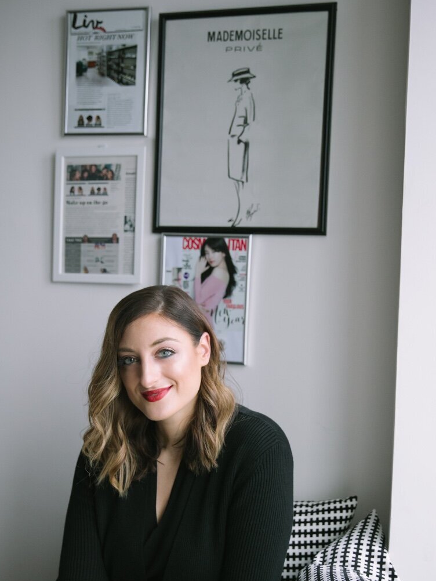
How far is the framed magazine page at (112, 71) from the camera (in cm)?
199.3
